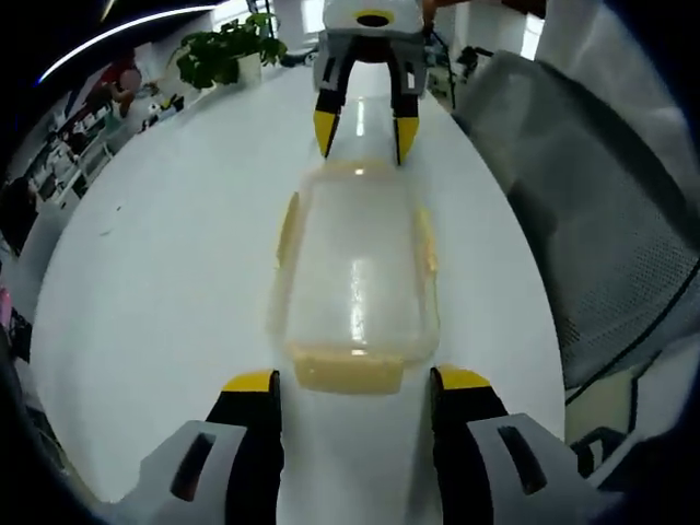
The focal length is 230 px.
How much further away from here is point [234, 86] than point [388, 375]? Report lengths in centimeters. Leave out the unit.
43.8
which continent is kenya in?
africa
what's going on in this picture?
a clear container with yellowish clips on its sides sits on a white table between gripper fingers with yellow tips, with a leafy plant in the background.
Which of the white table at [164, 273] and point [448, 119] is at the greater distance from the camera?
point [448, 119]
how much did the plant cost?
can't tell from the photo
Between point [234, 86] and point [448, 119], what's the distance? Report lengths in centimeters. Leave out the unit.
75.3
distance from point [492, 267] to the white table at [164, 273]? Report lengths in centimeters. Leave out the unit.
30.9
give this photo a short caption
robot grippers around a clear container
